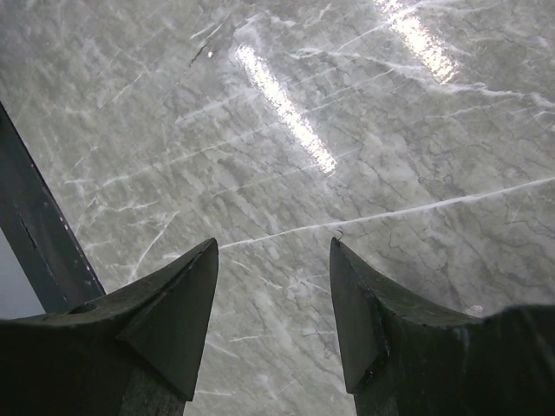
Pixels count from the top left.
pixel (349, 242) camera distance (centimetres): 22.0
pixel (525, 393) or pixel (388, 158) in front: pixel (525, 393)
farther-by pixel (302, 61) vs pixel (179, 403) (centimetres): 11.7
